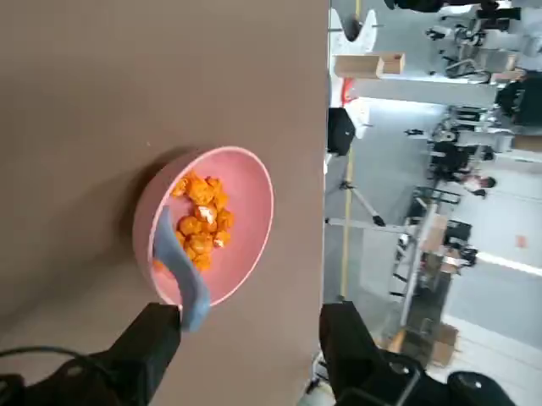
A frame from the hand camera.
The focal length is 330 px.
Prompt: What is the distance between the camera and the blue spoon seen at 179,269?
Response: 21.4 cm.

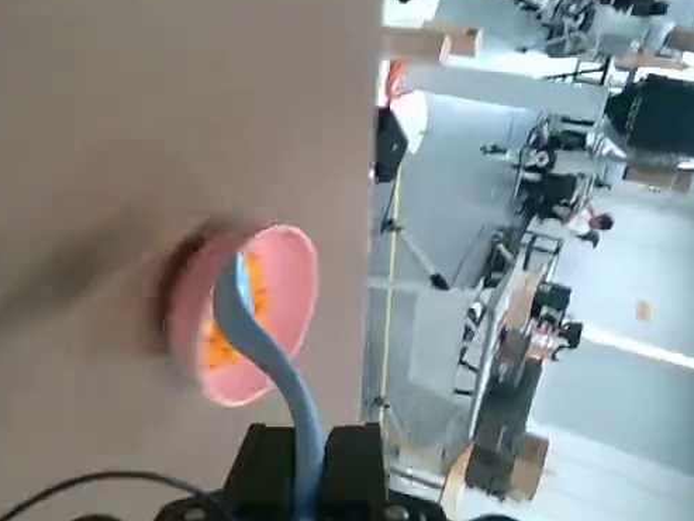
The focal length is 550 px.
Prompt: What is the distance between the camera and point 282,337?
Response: 44.9 cm.

